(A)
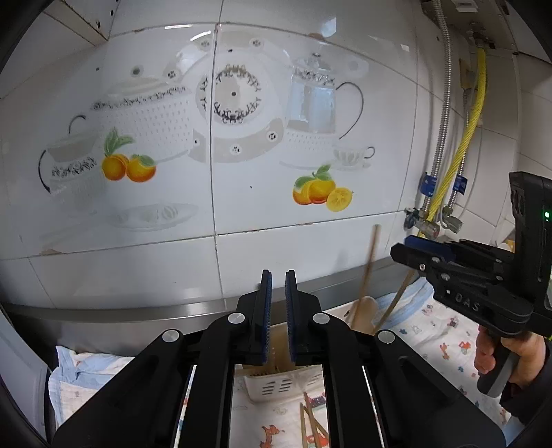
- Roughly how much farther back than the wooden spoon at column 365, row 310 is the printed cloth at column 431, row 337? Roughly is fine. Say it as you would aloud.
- Five centimetres.
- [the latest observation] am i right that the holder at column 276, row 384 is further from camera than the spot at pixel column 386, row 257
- No.
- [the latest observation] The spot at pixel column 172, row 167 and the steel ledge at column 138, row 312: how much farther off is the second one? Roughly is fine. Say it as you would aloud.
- Five centimetres.
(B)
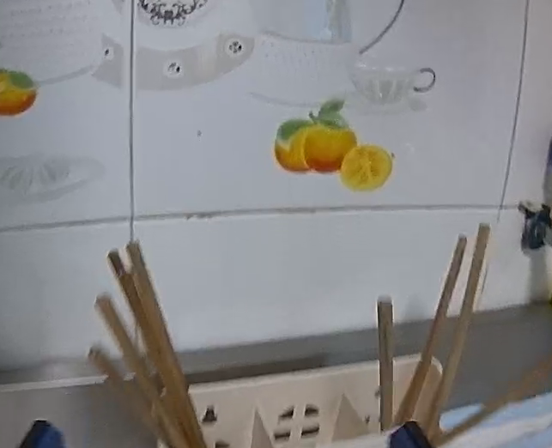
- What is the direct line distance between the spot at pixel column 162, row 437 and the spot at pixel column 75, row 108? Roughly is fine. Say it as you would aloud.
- Twenty-one centimetres.
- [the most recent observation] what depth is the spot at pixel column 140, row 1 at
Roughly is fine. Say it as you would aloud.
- Thirty-one centimetres.
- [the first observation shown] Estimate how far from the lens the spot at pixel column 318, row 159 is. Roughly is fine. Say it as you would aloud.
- Twenty-six centimetres.
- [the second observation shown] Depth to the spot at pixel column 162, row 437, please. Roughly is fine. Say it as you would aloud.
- Twenty-five centimetres.
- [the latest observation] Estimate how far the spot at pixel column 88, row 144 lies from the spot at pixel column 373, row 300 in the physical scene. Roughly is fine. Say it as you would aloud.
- Twenty-seven centimetres.
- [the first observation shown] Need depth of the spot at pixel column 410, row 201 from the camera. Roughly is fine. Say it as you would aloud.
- Thirty-seven centimetres.
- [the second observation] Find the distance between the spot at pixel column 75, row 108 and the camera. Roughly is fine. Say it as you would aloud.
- Thirty-one centimetres.
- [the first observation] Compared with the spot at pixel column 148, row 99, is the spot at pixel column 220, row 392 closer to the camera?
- Yes.
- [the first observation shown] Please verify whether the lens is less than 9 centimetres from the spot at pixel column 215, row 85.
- No.
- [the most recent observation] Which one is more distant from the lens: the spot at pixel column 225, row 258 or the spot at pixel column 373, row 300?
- The spot at pixel column 373, row 300.
